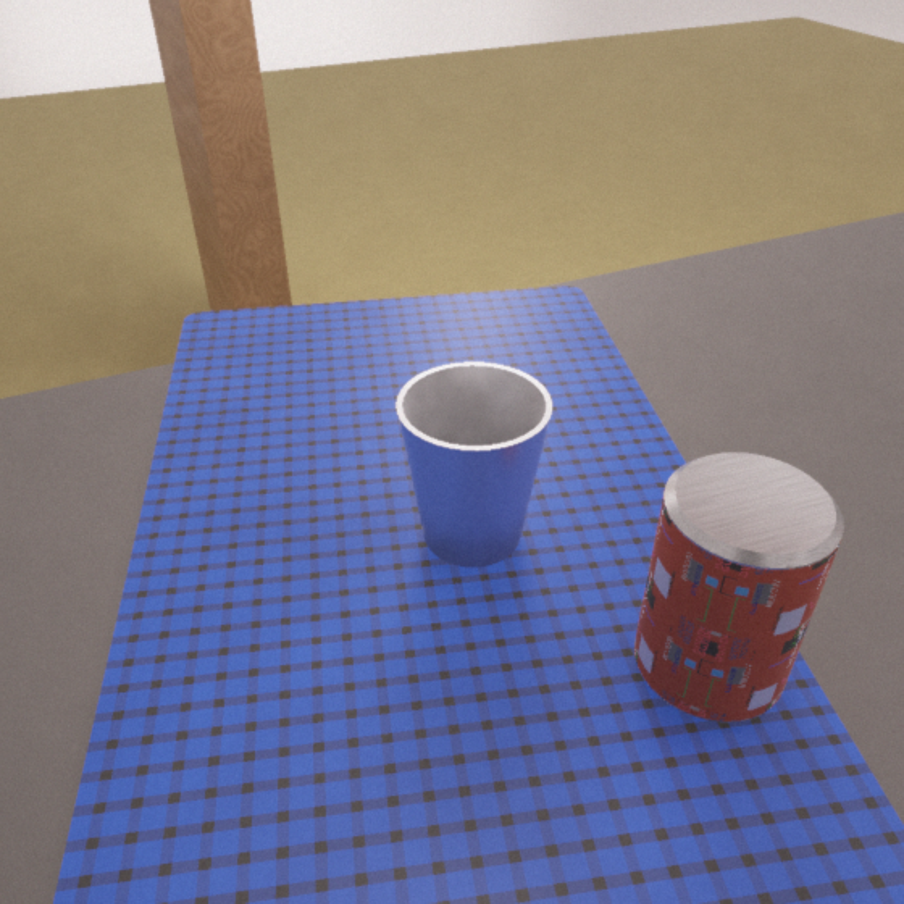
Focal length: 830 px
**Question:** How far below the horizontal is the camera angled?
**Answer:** Approx. 37 degrees

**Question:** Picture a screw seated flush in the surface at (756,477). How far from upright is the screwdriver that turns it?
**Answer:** Approx. 0 degrees

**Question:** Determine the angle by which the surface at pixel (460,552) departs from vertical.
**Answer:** Approx. 8 degrees

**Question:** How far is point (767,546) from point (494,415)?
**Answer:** Approx. 19.3 cm

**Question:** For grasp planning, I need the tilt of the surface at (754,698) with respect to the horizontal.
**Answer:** Approx. 90 degrees

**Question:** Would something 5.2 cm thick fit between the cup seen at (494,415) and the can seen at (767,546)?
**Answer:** Yes

